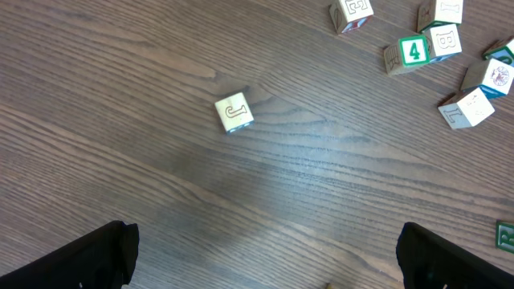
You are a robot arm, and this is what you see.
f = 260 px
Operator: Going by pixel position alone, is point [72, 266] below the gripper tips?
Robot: yes
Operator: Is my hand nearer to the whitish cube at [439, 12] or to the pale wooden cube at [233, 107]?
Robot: the pale wooden cube
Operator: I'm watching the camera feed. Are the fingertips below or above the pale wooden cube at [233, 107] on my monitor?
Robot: below
